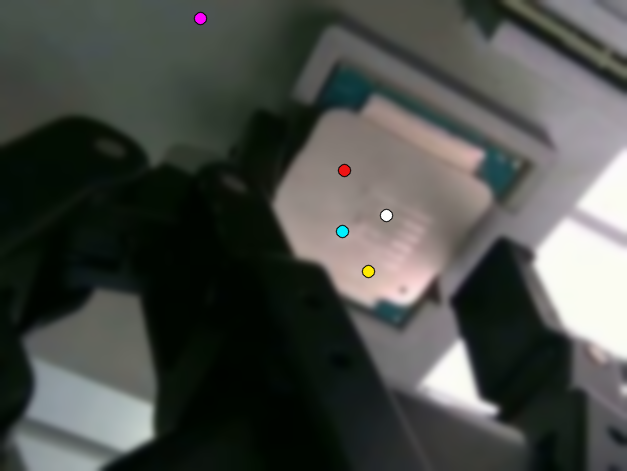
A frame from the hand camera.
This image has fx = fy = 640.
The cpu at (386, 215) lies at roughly 5.7 in from the camera.
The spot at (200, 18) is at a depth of 5.5 in.
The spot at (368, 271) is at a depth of 6.0 in.
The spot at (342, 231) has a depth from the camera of 5.8 in.
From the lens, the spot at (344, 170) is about 5.5 in away.
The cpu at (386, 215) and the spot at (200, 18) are 2.3 in apart.
